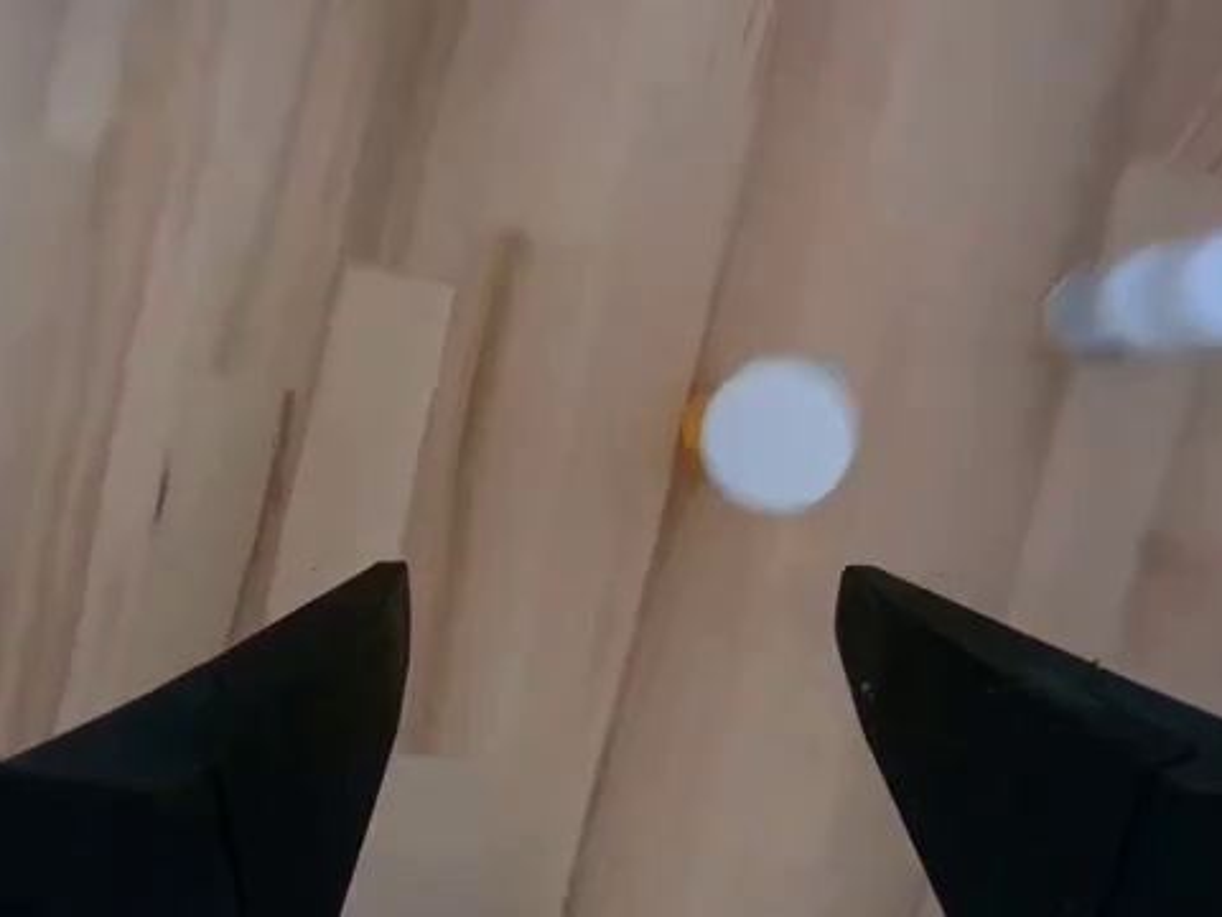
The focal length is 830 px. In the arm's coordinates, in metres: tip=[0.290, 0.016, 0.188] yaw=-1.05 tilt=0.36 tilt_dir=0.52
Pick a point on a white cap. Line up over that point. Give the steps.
White cap: at (777, 421)
Where the gripper would land: (594, 523)
Error right in the picture ≈ 0.052 m
Error up in the picture ≈ 0.034 m
Picture right, in the arm's axes = (cos(yaw), sin(yaw)) = (cos(-1.05), sin(-1.05)) = (0.498, -0.867)
Picture up, in the arm's axes = (-sin(yaw), cos(yaw)) = (0.867, 0.498)
Move = error right × picture right + error up × picture up = 0.052 × (0.498, -0.867) + 0.034 × (0.867, 0.498) = (0.055, -0.028) m
Goal = tip + move = (0.290, 0.016) + (0.055, -0.028) = (0.345, -0.012) m
Distance to move = √(0.055² + (-0.028)²) = 0.062 m
Lined up before the move (within 0.02 m)? 0.062 ≥ 0.02, so no
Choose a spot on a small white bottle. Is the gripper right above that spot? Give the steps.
Small white bottle: at (1197, 294)
Where the gripper would land: (594, 523)
Error right in the picture ≈ 0.177 m
Error up in the picture ≈ 0.071 m
Picture right, in the arm's axes = (cos(yaw), sin(yaw)) = (cos(-1.05), sin(-1.05)) = (0.498, -0.867)
Picture up, in the arm's axes = (-sin(yaw), cos(yaw)) = (0.867, 0.498)
Move = error right × picture right + error up × picture up = 0.177 × (0.498, -0.867) + 0.071 × (0.867, 0.498) = (0.150, -0.118) m
Goal = tip + move = (0.290, 0.016) + (0.150, -0.118) = (0.440, -0.102) m
Distance to move = √(0.150² + (-0.118)²) = 0.191 m
Lined up (within 0.02 m)? 0.191 ≥ 0.02, so no
